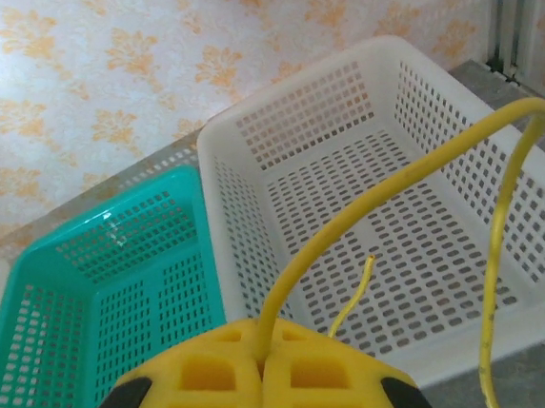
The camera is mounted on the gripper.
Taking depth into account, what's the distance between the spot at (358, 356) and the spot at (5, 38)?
It's about 42.7 centimeters.
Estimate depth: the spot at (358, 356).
Approximately 7.2 centimeters.
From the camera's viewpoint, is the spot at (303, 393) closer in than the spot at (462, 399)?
Yes
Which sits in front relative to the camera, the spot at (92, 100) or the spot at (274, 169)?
It's the spot at (92, 100).
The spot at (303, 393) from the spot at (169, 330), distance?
Somewhere around 40.5 centimeters.
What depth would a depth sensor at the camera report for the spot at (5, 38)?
The depth is 34.3 centimeters.
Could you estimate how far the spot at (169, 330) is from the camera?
I'd say 42.8 centimeters.
